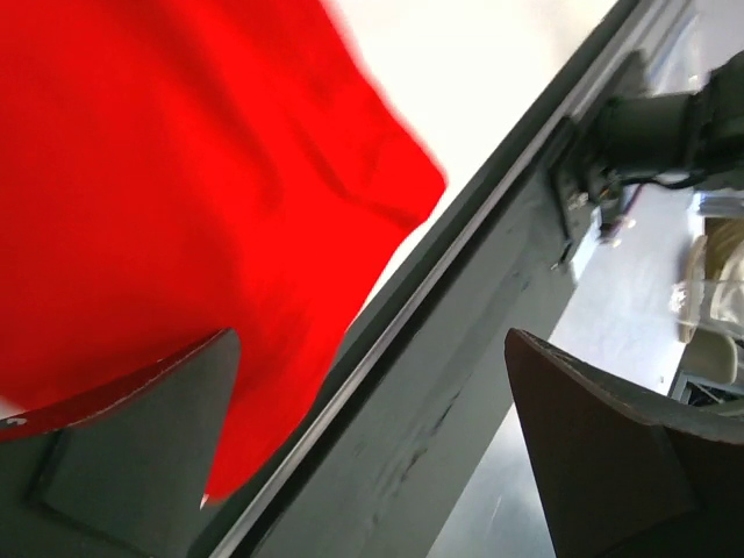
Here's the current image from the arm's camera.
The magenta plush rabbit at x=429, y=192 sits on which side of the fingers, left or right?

I don't see a magenta plush rabbit.

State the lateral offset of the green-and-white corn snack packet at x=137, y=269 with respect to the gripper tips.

There isn't a green-and-white corn snack packet in this view.

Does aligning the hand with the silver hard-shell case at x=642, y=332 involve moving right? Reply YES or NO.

I can't answer that: there isn't a silver hard-shell case in the photo.

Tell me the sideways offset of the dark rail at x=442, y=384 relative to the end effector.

5.0cm right

